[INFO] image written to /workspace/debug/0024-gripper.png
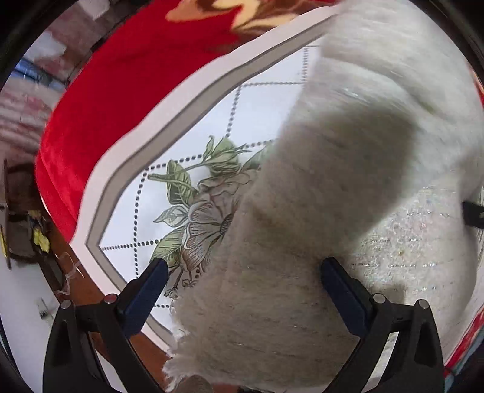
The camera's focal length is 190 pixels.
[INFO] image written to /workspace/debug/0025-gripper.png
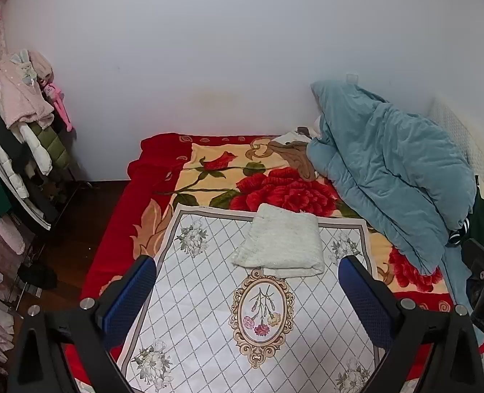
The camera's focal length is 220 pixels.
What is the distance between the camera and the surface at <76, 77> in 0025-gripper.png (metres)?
1.001m.

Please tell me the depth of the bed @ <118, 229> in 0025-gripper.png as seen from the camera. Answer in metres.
0.845m.

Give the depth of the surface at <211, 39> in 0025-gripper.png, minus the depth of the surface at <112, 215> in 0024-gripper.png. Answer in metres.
0.793m.

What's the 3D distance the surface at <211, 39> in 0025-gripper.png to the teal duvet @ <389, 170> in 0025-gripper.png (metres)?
1.049m.

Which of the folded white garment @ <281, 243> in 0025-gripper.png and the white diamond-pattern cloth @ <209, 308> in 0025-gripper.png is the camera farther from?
The folded white garment.

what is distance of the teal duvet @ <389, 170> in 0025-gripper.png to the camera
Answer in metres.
0.767m.

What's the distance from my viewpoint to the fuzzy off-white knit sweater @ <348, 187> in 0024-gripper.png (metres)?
0.106m.

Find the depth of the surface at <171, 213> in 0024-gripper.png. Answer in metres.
0.119m.

